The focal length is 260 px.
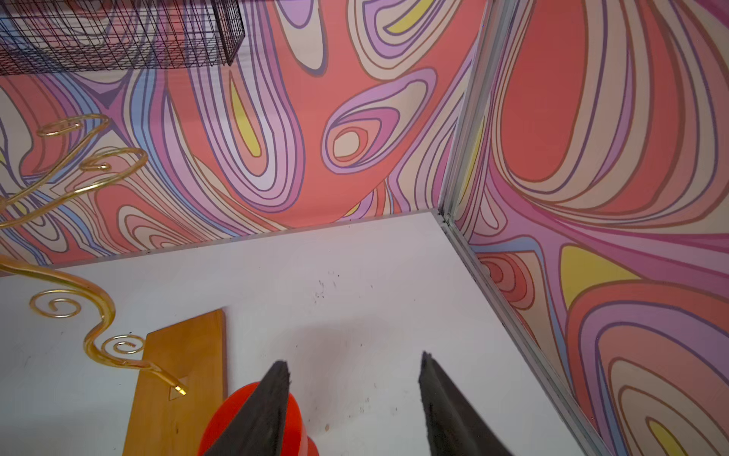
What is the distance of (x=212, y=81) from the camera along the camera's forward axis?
0.450 m

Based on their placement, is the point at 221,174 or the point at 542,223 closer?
the point at 542,223

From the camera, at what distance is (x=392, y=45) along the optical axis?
457 mm

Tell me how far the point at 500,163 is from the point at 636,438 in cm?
40.2

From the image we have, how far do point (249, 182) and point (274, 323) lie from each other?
0.294 metres

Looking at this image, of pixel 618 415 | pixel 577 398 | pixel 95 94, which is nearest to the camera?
pixel 618 415

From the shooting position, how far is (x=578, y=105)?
33.1cm

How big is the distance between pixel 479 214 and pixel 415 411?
0.403m

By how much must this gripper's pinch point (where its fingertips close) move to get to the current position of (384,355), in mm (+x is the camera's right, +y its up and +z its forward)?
(58, -142, 316)

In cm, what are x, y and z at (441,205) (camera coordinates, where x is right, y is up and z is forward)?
(24.8, 5.5, 68.6)

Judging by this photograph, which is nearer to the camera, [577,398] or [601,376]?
[601,376]

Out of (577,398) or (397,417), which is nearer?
(397,417)

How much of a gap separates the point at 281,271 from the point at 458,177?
46.1 centimetres

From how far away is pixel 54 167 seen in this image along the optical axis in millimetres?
482

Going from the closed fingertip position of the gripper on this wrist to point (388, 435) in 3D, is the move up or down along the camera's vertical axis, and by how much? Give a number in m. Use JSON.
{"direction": "down", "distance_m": 0.208}

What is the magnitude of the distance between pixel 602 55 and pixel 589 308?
29.8 cm

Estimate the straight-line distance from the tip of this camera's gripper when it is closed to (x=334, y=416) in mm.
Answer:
326

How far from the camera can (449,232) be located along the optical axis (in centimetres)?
62.6

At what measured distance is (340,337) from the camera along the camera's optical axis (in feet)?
1.420

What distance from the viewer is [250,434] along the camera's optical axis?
0.205 ft

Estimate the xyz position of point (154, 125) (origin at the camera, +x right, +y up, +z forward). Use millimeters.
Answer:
(-364, 178, 476)

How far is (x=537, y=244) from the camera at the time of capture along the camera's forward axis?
42.4 cm

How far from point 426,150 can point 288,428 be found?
0.547m

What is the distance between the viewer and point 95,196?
53.2 centimetres

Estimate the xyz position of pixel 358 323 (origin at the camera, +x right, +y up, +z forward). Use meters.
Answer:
(0.017, -0.159, 0.451)

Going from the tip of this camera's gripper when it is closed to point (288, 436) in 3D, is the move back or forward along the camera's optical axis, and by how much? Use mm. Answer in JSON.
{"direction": "forward", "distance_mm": 153}

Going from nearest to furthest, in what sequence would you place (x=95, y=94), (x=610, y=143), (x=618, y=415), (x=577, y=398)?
(x=610, y=143), (x=618, y=415), (x=577, y=398), (x=95, y=94)
